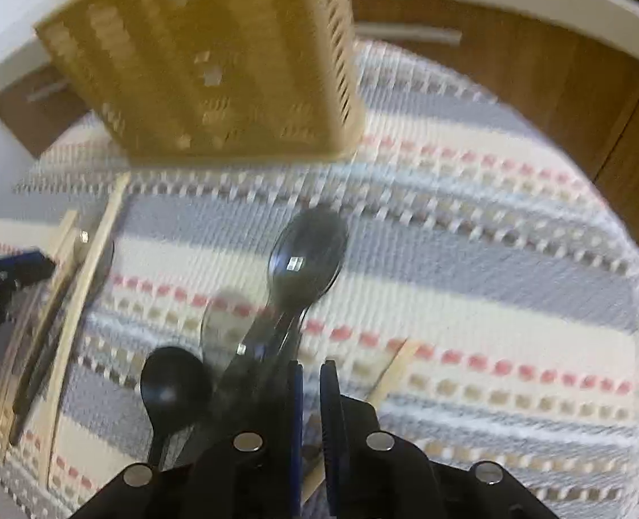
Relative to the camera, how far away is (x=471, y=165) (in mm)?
196

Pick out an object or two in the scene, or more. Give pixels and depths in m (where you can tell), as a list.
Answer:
- black spoon (174, 381): 0.143 m
- blurred cloth (484, 273): 0.164 m
- clear spoon (222, 318)
- single chopstick (395, 370): 0.149 m
- smoky dark spoon (308, 261): 0.163 m

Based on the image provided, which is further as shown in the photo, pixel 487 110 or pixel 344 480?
pixel 487 110

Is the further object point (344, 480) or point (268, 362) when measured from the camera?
point (268, 362)

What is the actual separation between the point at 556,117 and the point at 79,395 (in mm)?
509

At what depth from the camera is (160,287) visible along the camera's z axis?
0.189 m

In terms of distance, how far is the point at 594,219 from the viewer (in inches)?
6.58

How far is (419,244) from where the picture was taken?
0.582 ft

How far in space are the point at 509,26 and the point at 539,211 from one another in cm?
20.5

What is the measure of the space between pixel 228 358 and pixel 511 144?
0.714ft

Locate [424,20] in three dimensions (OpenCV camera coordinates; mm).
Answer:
(97, -224, 261)

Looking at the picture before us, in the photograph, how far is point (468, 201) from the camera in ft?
0.607

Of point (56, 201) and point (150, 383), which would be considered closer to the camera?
point (150, 383)

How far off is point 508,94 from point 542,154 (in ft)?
0.553

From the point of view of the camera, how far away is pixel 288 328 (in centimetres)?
16.3

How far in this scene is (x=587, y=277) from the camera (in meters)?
0.153

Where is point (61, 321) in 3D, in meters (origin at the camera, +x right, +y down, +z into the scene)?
(-0.176, 0.038, 0.190)

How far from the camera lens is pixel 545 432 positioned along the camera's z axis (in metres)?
0.123
